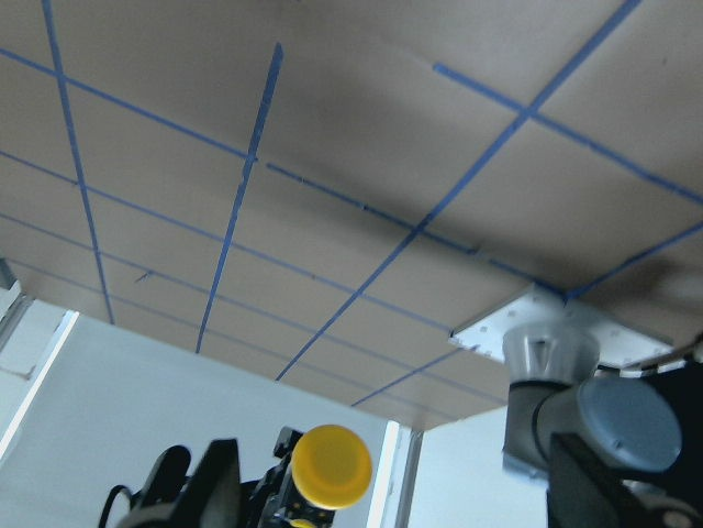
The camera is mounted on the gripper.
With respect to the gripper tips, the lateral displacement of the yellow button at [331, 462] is 2.6 centimetres to the left.
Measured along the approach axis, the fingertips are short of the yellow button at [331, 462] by 13.3 centimetres.
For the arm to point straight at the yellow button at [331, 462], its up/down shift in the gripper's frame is 7.4 centimetres down.
